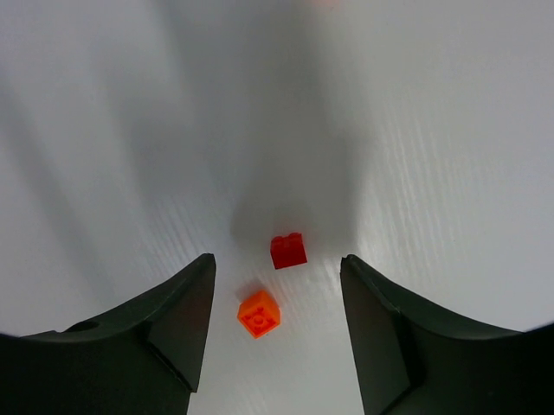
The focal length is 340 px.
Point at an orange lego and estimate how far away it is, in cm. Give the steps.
Pixel: (258, 316)
Edge pixels: (247, 299), (272, 330)
Size in pixels = √((272 − 247)² + (330 − 299)²) = 40 px
Real size ≈ 2.0 cm
Distance = focal length × real size ÷ size in pixels = 340 × 2.0 ÷ 40 = 17.0 cm
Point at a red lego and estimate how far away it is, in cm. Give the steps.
Pixel: (287, 248)
Edge pixels: (271, 254), (304, 247)
Size in pixels = √((304 − 271)² + (254 − 247)²) = 34 px
Real size ≈ 1.6 cm
Distance = focal length × real size ÷ size in pixels = 340 × 1.6 ÷ 34 = 16.0 cm
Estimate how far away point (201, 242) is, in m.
0.172
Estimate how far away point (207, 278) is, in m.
0.127
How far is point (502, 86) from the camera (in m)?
0.152
